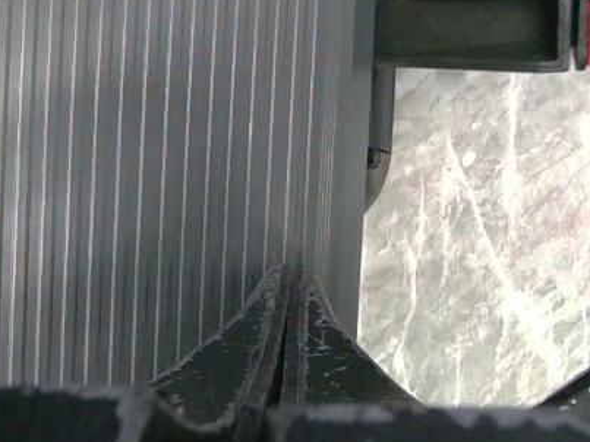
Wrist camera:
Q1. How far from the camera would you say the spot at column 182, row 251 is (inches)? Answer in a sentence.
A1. The depth of the spot at column 182, row 251 is 5.7 in.

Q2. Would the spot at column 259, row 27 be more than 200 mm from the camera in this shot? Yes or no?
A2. no

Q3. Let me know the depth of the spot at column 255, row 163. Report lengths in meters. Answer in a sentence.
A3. The z-distance from the camera to the spot at column 255, row 163 is 0.150 m.

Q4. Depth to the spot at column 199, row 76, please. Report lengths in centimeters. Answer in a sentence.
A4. In this image, the depth of the spot at column 199, row 76 is roughly 14.6 cm.

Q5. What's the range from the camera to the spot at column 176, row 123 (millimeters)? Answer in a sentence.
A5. The range from the camera to the spot at column 176, row 123 is 144 mm.

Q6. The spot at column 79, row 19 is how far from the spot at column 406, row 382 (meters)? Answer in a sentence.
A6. The spot at column 406, row 382 and the spot at column 79, row 19 are 0.215 m apart.

